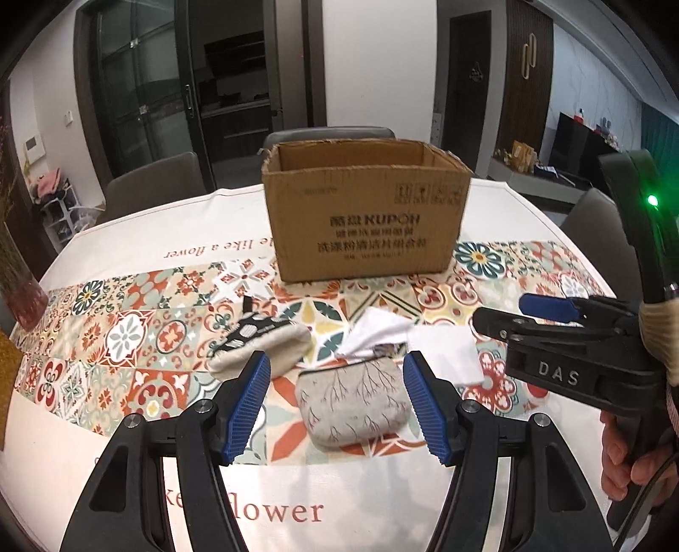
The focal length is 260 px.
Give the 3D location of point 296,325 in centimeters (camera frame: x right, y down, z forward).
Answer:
(-3.9, 3.6, 25.3)

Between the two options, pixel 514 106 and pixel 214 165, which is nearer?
pixel 514 106

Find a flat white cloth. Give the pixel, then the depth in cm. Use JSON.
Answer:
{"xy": [445, 354], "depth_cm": 26.0}

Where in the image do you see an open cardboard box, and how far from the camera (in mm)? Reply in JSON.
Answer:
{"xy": [364, 212], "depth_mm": 275}

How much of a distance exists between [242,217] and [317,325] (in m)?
0.31

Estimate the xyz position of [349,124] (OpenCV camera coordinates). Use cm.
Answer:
(6.9, -88.7, 120.7)

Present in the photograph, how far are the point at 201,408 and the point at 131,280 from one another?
44.6 cm

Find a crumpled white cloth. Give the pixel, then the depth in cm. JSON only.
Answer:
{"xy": [375, 333], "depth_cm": 26.8}

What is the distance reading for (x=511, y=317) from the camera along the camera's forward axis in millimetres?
129

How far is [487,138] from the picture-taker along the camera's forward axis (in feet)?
6.81

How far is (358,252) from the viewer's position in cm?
31.6

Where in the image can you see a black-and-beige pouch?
(262, 345)

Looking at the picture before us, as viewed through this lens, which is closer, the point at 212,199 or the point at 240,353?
the point at 240,353

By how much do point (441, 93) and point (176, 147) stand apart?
3.33 m

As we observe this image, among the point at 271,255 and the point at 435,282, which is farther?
the point at 271,255

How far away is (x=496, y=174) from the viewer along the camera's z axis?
2.04 metres

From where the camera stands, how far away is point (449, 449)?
0.06 metres

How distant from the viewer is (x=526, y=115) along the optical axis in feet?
5.44

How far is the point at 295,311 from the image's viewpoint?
1.032 feet

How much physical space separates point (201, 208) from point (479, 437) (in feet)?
2.12

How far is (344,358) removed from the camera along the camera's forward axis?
0.881ft
